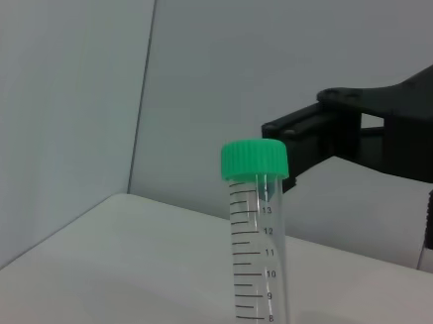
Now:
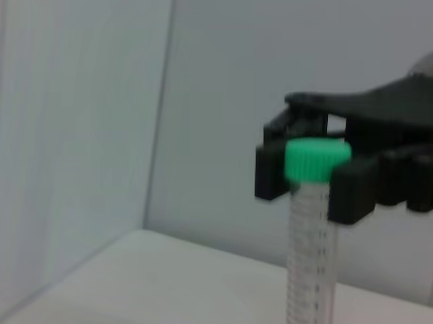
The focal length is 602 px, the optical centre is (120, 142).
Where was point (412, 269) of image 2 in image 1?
[402, 232]
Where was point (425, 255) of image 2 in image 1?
[416, 218]
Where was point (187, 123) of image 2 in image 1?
[174, 83]
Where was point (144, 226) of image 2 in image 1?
[128, 190]
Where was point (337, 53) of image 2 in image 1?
[331, 9]
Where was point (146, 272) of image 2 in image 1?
[130, 237]
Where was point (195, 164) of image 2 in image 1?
[182, 127]
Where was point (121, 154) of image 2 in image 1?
[105, 114]
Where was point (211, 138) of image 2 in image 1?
[199, 99]
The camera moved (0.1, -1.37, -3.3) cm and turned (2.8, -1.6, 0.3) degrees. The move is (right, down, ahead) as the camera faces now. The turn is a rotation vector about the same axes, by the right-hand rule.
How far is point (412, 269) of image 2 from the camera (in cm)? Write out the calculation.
In image 1: (402, 232)
Lens distortion: small
Corrected for the turn = (402, 232) rotated by (-2.8, 1.6, -0.3) degrees = (426, 262)
Shift in x = 426 − 412 = 14 px
Pixels from centre = 426 − 120 = 306 px
Depth = (focal length × move right − pixels from centre × move ahead) / shift = (602 × 0.1 − 306 × (-3.3)) / 14 = (60.2 − (-1009.8)) / 14 = 1070 / 14 = 76.4 cm
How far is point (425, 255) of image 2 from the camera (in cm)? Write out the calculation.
In image 1: (416, 218)
Lens distortion: small
Corrected for the turn = (416, 218) rotated by (-2.8, 1.6, -0.3) degrees = (440, 248)
Shift in x = 440 − 425 = 15 px
Pixels from centre = 440 − 120 = 320 px
Depth = (focal length × move right − pixels from centre × move ahead) / shift = (602 × 0.1 − 320 × (-3.3)) / 15 = (60.2 − (-1056)) / 15 = 1116.2 / 15 = 74.4 cm
